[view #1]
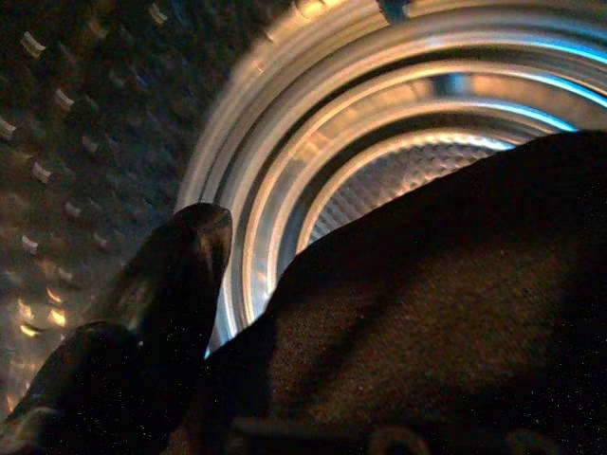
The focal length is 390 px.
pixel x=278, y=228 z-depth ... 48.0 cm
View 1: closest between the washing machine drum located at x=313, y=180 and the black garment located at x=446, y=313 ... the black garment
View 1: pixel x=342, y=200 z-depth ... 46.6 cm
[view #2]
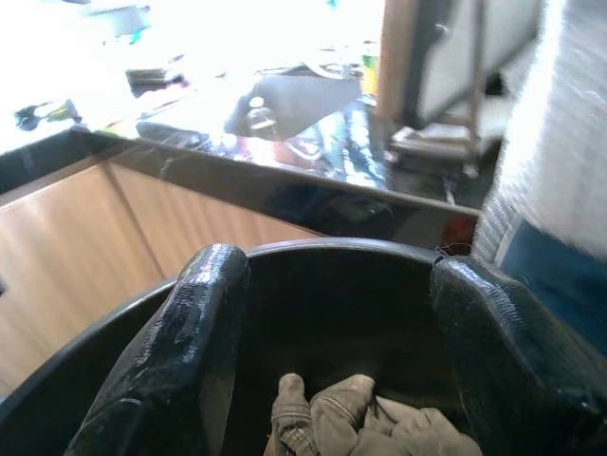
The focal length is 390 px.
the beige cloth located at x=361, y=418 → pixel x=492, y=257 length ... 17.1 cm
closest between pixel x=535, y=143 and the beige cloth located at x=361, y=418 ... pixel x=535, y=143
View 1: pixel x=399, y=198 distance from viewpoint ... 10.7 cm
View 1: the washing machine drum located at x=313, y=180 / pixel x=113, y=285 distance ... 41.1 cm
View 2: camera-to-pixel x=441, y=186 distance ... 43.7 cm
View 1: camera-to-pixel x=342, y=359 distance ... 7.0 cm
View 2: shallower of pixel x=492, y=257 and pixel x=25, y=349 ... pixel x=492, y=257
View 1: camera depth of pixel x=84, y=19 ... 29.7 cm
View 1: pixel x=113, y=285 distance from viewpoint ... 6.2 cm
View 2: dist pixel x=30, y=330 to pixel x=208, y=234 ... 64.0 cm
